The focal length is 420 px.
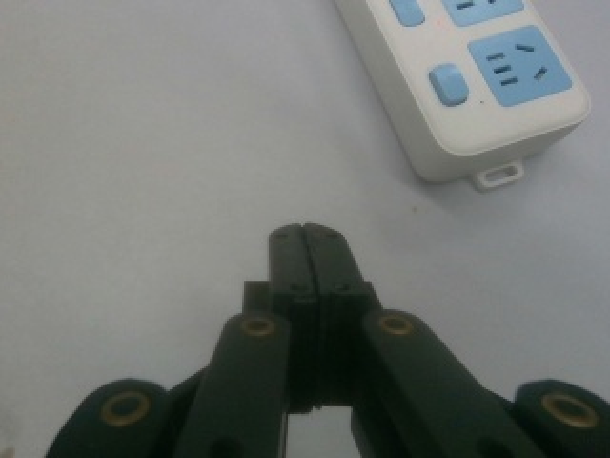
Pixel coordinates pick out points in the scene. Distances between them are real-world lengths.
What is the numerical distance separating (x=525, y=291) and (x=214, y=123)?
0.158 m

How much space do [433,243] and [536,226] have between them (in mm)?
48

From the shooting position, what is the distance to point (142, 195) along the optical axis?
182 millimetres

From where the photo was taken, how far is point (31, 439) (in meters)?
0.150

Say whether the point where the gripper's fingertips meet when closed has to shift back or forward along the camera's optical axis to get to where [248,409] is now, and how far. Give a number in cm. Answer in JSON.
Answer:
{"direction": "back", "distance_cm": 5.9}

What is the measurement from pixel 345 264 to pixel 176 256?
0.107 m

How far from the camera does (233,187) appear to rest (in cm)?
18.7

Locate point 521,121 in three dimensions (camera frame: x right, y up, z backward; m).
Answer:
(0.086, 0.043, -0.175)

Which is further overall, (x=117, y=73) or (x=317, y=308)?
(x=117, y=73)

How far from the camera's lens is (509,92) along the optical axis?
17.8 cm

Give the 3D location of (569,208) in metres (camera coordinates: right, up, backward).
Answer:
(0.119, 0.009, -0.198)

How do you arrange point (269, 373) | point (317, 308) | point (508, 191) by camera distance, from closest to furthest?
point (269, 373) < point (317, 308) < point (508, 191)

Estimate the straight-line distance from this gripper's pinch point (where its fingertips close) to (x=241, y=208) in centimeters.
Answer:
7.9

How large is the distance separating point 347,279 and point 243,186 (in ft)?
0.372

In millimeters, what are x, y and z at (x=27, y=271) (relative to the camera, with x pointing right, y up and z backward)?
(-120, -19, -168)

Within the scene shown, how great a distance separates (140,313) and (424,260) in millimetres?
123

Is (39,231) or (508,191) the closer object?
(39,231)

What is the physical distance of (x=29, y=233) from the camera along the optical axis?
0.173 meters

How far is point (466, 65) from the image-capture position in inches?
7.10

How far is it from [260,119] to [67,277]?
0.370 ft

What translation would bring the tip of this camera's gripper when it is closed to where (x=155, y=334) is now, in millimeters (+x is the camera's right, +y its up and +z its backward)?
(-60, -37, -53)

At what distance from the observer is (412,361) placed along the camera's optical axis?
0.064 metres

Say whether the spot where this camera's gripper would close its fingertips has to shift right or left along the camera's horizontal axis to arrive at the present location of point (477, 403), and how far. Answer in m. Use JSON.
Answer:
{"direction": "right", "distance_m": 0.024}

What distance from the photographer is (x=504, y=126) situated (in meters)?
0.173

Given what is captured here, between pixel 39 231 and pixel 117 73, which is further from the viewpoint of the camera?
pixel 117 73

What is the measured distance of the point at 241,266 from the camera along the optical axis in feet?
0.582

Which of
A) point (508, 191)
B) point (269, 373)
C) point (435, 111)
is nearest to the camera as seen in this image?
point (269, 373)
